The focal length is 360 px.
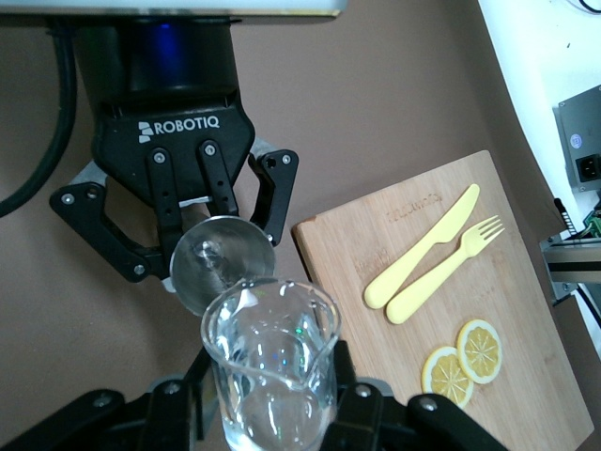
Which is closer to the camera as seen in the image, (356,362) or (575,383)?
(356,362)

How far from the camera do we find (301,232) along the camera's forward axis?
30.0 cm

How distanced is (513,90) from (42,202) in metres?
0.507

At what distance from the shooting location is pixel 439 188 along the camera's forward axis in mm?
358

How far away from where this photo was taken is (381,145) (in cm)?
36.0

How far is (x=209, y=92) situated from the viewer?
6.31 inches

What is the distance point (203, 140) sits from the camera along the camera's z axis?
0.169 metres

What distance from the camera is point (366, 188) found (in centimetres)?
34.7

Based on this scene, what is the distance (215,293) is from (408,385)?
0.726ft

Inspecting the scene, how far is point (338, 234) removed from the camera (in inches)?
12.22

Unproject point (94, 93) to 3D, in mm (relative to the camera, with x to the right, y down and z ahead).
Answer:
(-87, -56, 150)

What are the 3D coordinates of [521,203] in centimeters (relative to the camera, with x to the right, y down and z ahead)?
(25.1, -2.7, 41.4)

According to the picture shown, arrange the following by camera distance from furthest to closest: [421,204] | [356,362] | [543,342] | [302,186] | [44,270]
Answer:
[543,342]
[421,204]
[302,186]
[356,362]
[44,270]

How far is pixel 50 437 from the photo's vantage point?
94 millimetres

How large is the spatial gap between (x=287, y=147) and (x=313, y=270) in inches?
4.36

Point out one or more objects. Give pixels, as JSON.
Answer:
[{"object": "glass cup", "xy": [272, 363]}]

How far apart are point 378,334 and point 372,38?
0.296m

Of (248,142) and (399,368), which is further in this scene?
(399,368)
